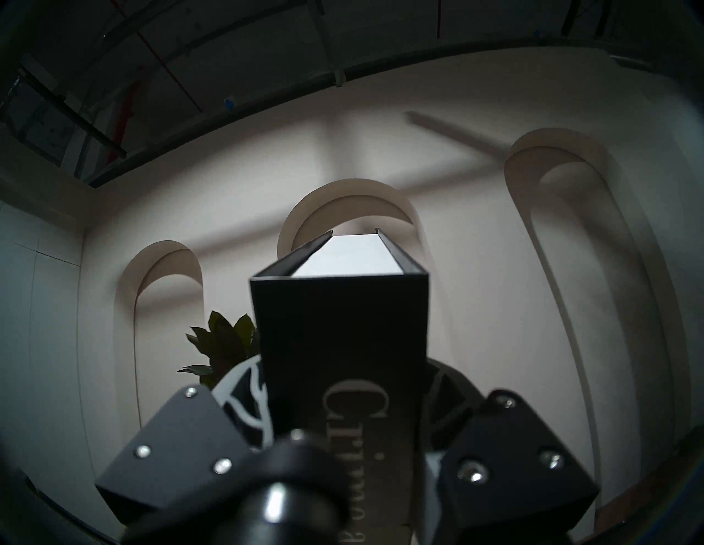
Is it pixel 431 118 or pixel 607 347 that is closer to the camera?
pixel 607 347

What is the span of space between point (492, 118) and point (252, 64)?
3093mm

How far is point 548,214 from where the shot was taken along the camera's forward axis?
1.44 m

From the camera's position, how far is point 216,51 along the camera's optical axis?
271.4 cm

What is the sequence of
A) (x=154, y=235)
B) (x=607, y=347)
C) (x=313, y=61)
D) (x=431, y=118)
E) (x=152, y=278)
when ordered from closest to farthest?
(x=607, y=347), (x=431, y=118), (x=154, y=235), (x=152, y=278), (x=313, y=61)

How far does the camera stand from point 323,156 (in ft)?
5.25

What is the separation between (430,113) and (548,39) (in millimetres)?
1378

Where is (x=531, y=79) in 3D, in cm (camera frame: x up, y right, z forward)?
(129.9, 122.0, 148.3)

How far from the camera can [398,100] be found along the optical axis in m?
1.61

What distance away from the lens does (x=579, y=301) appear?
1281 mm

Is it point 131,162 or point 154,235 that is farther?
point 131,162

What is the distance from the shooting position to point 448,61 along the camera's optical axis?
1.64 meters

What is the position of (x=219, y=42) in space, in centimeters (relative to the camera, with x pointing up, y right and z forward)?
(273.1, -151.8, 262.2)

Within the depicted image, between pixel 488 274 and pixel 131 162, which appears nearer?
pixel 488 274

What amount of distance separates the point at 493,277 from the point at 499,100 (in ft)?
3.79

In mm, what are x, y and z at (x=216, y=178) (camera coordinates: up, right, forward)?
(640, -890, 1725)

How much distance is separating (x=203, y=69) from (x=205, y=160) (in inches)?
86.31

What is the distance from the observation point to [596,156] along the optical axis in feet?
4.47

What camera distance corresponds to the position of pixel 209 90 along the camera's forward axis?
314.6cm

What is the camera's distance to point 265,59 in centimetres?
297.3

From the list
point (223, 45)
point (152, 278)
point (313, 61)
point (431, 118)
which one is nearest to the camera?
point (431, 118)

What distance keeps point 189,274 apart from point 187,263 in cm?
8.5

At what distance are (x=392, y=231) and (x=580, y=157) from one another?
1.35 metres
